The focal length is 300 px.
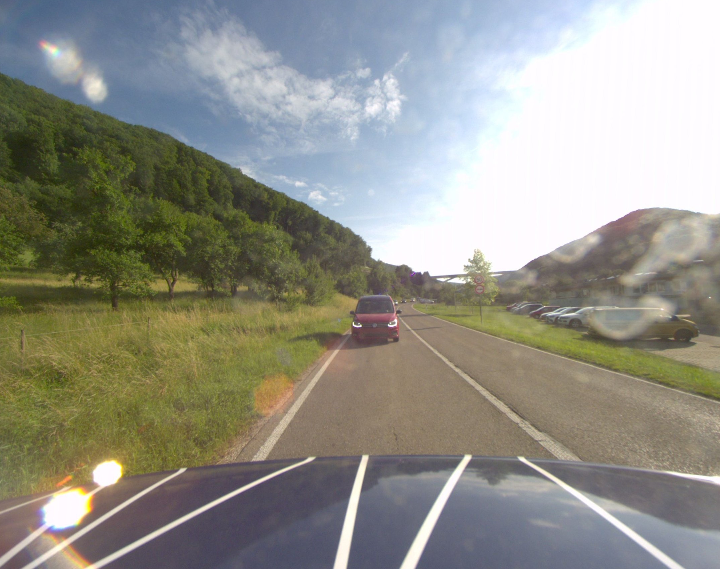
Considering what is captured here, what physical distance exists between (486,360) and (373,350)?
11.7 feet

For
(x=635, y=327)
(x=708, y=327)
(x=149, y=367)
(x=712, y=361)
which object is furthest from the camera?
(x=708, y=327)

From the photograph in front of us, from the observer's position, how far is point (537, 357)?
27.1ft

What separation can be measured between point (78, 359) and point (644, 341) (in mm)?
25533

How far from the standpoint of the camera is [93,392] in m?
5.52

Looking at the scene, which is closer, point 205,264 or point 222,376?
point 222,376

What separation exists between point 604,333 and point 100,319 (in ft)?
85.7

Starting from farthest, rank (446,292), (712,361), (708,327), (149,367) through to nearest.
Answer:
(446,292), (708,327), (712,361), (149,367)

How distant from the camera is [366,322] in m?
10.8

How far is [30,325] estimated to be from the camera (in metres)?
12.5

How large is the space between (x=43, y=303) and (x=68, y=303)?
188 cm

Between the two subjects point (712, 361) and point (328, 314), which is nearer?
point (712, 361)

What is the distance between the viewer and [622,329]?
17.1 metres

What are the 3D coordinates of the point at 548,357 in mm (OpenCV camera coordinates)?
(5180, 2016, 8125)

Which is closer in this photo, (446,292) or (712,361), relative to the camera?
(712,361)

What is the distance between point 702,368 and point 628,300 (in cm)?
4395

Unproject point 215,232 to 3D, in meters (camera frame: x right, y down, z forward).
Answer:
(-10.91, -3.87, 23.50)

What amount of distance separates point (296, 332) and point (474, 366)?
28.2ft

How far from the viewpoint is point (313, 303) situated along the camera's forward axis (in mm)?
31177

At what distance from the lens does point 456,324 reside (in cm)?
1909

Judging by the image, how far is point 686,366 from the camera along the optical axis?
11.0 metres

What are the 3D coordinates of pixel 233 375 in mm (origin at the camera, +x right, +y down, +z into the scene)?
(-2716, 1964, 6475)

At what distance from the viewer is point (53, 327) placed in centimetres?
1247
